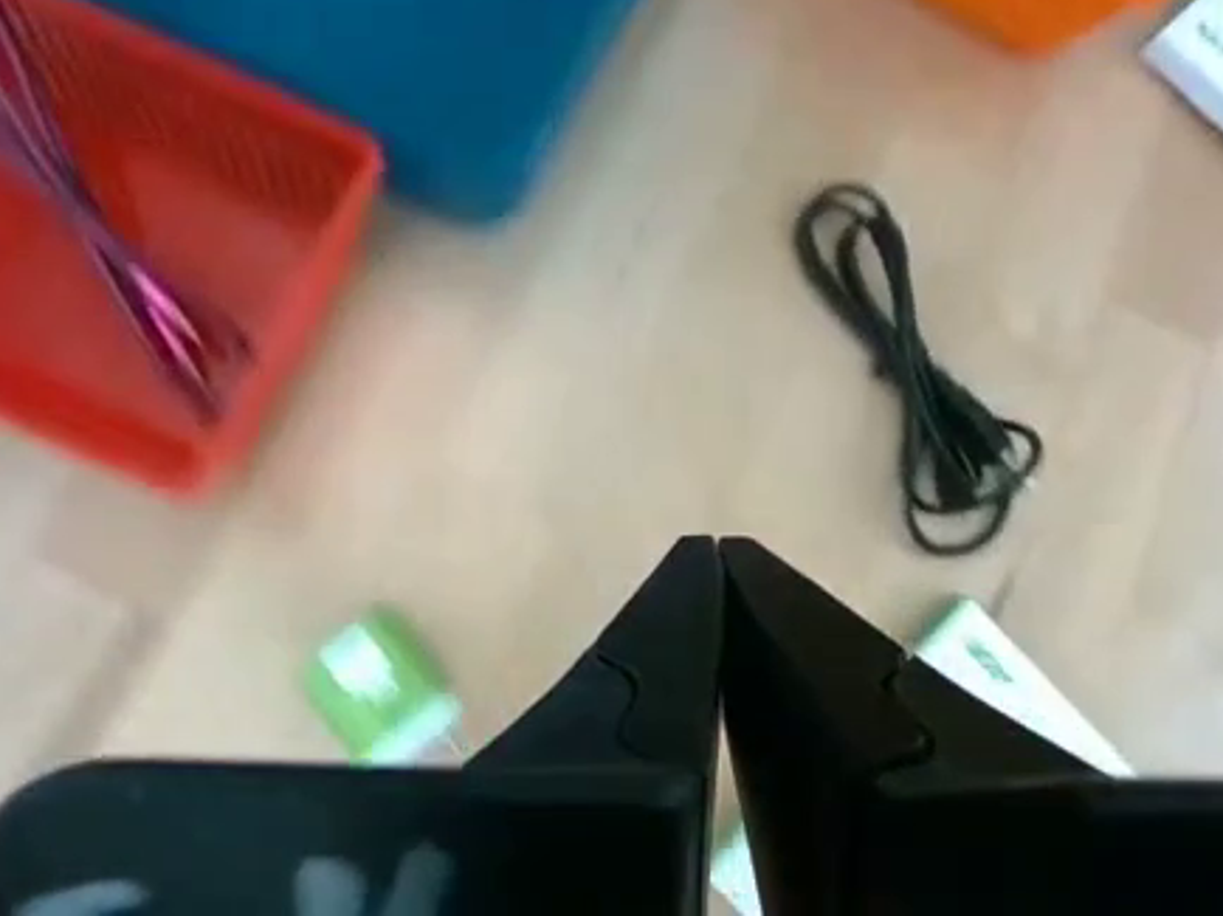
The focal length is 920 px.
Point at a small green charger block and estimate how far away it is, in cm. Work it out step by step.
Position in the image: (376, 680)
Endpoints: (334, 729), (433, 660)
Apparent size = √((433 - 334)² + (729 - 660)²) = 121 px
Actual size ≈ 3.2 cm
Depth = focal length × actual size / apparent size = 920 × 3.2 / 121 = 24.3 cm
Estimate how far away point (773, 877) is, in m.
0.078
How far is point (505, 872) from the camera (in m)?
0.036
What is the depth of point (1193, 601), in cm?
31.5
